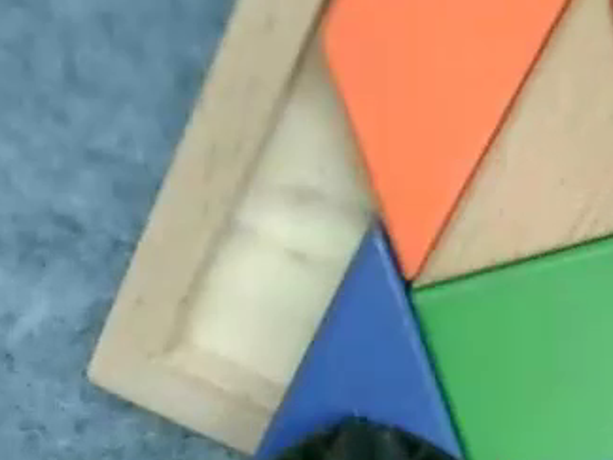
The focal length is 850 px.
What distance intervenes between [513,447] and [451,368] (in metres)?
0.016

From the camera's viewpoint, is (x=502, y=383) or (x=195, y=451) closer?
(x=502, y=383)

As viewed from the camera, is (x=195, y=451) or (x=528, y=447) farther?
(x=195, y=451)

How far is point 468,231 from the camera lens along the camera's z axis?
11.3cm

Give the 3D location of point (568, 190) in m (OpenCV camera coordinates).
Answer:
(0.034, -0.005, 0.109)

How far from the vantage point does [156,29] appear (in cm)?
12.1

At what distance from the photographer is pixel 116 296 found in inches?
5.32

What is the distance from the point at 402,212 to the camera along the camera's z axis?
114 millimetres

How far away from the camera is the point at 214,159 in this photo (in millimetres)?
117

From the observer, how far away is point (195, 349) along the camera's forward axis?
13.0 cm

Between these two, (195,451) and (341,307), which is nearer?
(341,307)

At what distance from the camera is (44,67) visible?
0.412 ft

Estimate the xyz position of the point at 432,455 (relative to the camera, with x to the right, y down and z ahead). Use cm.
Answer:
(1.7, 3.1, 11.4)

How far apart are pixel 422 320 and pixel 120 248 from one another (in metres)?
0.047

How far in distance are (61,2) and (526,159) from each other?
6.6cm

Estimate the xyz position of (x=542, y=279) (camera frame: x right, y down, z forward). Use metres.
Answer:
(0.032, 0.007, 0.113)

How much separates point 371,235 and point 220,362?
0.033 meters

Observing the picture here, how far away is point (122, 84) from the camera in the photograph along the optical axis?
0.124 meters

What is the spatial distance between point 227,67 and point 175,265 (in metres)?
0.029

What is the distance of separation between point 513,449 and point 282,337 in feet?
0.126

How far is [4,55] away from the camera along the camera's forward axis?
12.6cm
